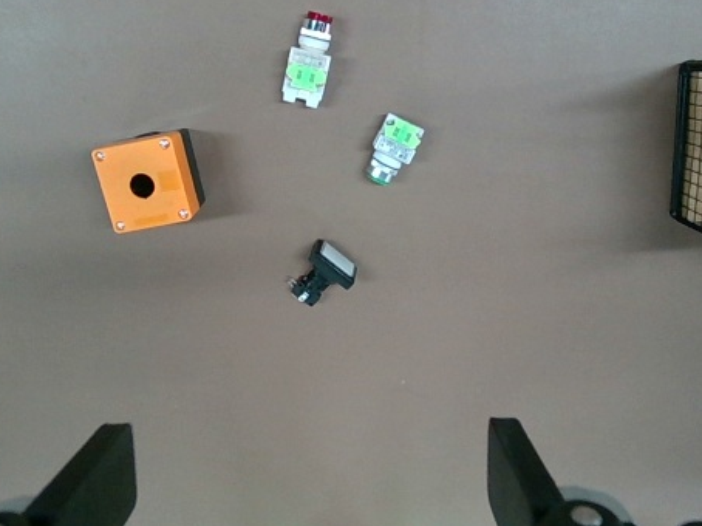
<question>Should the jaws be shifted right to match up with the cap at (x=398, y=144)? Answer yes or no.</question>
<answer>Yes.</answer>
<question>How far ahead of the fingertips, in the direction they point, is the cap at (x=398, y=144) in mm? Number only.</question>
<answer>402</answer>
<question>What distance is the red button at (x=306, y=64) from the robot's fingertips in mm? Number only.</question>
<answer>420</answer>
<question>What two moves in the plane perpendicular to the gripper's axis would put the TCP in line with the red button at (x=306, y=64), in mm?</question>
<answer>left: 31, up: 158</answer>
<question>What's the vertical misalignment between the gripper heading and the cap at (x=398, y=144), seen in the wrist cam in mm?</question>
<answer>up: 86</answer>
